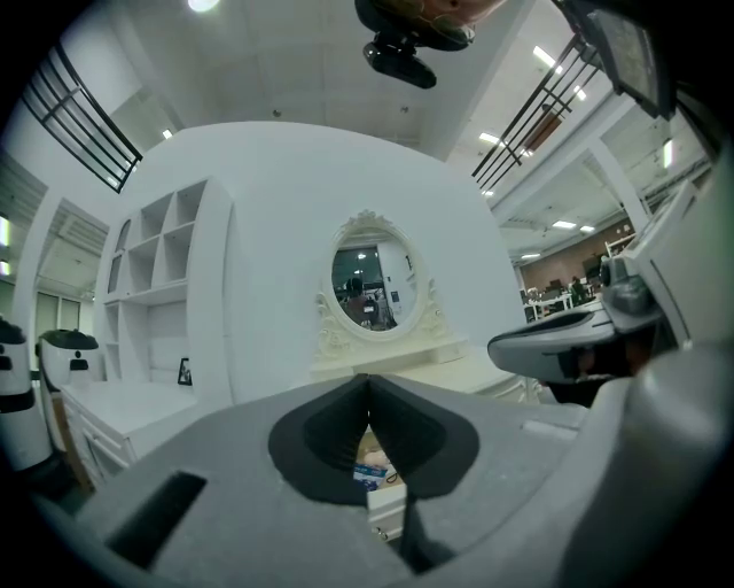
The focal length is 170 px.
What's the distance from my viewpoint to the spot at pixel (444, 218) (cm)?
107.5 cm.
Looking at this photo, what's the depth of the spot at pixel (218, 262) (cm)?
77.2 cm.
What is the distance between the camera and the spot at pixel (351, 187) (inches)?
40.5 in.
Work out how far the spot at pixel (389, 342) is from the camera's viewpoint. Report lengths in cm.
82.4 cm.
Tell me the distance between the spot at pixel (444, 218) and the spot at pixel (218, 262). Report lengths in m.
1.415 m.
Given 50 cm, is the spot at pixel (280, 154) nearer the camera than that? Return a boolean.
False
